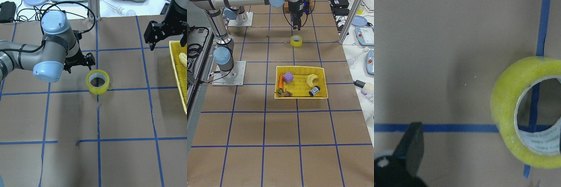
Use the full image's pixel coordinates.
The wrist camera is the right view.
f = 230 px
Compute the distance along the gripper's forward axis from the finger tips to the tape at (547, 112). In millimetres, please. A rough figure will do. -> 118 millimetres
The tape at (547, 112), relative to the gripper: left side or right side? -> right
